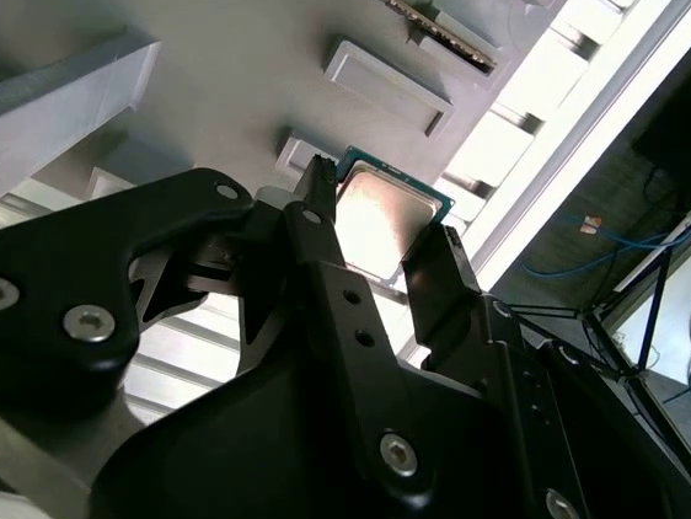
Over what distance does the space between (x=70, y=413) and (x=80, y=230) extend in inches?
1.21

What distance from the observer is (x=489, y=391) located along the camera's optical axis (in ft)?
0.30

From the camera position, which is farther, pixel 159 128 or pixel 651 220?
pixel 651 220

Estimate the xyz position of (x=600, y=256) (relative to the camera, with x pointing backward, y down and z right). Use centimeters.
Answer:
(-131.1, -0.8, 69.1)

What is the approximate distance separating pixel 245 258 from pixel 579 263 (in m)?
1.39

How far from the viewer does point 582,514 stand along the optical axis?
0.07 metres

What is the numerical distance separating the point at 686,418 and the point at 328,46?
1.96m

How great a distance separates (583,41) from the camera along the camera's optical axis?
0.713ft

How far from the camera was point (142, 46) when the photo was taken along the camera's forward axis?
198mm

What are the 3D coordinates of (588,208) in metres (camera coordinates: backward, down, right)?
(-1.230, -0.130, 0.619)

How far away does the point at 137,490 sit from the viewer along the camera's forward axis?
5.3 centimetres

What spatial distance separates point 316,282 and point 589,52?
20.2 cm

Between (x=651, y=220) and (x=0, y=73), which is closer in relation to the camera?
(x=0, y=73)

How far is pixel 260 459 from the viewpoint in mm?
63

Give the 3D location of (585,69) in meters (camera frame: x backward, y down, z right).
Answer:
(-0.223, -0.089, 0.112)

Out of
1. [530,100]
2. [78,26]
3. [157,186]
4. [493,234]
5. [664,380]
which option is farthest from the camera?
[664,380]

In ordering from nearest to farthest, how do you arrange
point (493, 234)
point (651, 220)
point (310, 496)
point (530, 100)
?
point (310, 496) → point (530, 100) → point (493, 234) → point (651, 220)

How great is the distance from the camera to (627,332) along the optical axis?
1259 mm

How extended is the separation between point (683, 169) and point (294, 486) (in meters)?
1.21

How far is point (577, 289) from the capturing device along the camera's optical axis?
4.514 ft

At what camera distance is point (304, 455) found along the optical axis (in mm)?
66

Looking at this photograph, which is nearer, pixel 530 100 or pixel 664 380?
pixel 530 100

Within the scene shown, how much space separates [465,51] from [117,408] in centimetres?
17.5
